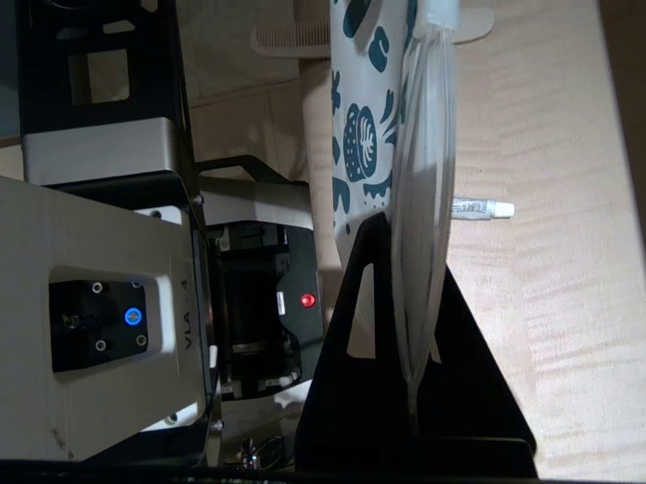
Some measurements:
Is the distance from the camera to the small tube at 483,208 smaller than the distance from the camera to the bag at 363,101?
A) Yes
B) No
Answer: B
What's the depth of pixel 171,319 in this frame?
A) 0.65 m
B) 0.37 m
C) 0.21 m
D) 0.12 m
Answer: B
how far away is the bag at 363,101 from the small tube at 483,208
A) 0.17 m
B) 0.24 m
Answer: A
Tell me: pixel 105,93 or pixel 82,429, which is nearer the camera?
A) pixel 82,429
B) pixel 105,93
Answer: A
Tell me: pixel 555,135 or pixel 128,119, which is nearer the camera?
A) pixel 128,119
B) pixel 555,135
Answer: B
